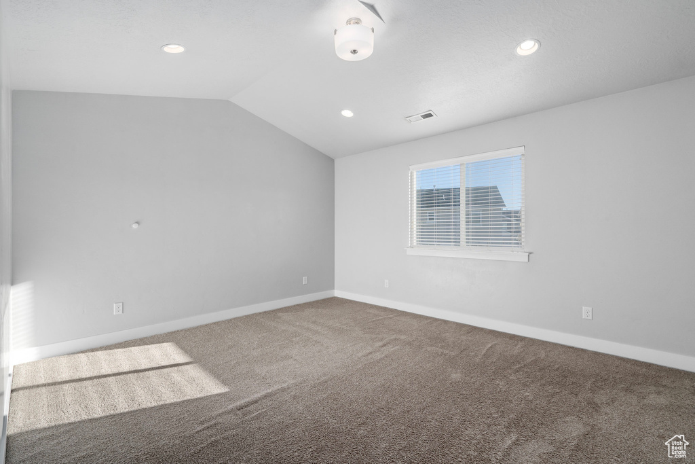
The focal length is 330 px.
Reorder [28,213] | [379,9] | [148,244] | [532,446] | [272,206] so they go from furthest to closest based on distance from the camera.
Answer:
[272,206]
[148,244]
[28,213]
[379,9]
[532,446]

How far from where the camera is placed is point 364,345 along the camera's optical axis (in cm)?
348

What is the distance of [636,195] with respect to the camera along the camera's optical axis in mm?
3070

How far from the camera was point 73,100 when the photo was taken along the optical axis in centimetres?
335

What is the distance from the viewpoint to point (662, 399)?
236 cm

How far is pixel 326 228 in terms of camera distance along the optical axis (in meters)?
5.82

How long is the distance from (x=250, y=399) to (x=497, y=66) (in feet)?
11.2

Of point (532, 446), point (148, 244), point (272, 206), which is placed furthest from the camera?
point (272, 206)

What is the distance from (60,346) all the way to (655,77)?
5986 millimetres

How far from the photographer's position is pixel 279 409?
2236 mm

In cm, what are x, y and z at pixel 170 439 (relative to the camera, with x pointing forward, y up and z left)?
(191, -119, 101)

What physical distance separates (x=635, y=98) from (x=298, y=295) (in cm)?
470

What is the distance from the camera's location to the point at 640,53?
261 centimetres

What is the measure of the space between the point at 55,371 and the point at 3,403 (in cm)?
128

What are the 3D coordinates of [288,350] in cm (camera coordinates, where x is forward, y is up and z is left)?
(337, -119, 59)

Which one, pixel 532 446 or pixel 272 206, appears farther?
pixel 272 206

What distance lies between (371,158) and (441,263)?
2020 millimetres

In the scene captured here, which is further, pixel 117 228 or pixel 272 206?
pixel 272 206

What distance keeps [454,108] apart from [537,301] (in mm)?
2330

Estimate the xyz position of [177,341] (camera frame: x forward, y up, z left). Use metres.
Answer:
(3.61, -1.18, 1.84)

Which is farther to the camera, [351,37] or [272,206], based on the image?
[272,206]

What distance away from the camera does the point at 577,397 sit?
237 centimetres

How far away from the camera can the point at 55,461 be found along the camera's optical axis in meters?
1.74
